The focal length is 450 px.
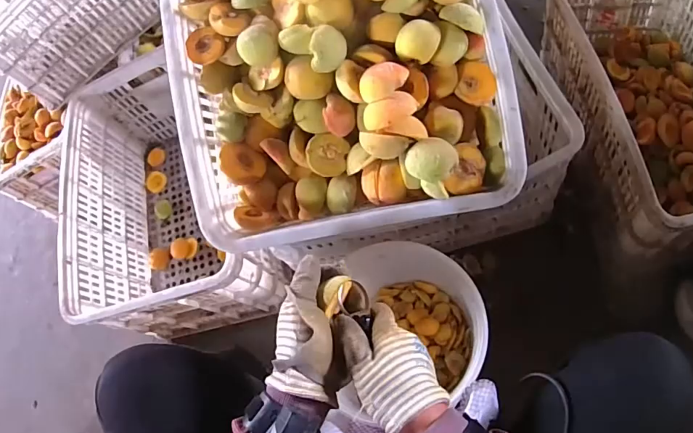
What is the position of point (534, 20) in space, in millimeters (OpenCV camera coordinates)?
(485, -511, 991)

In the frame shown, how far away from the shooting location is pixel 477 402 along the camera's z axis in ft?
1.63

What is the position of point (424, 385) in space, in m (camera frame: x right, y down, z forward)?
(0.071, 0.147, 0.367)

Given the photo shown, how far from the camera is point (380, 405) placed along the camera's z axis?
35.7 cm

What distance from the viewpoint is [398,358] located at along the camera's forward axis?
375mm

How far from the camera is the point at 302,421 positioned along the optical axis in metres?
0.32

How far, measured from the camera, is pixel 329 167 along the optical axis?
0.49 m

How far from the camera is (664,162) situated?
68.0 cm

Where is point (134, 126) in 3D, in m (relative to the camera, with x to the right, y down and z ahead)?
(-0.505, -0.229, 0.976)

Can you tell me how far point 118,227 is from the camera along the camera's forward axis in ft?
2.90

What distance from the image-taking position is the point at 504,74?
0.43 m

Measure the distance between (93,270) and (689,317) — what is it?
3.756 ft

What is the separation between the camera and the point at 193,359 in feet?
1.46
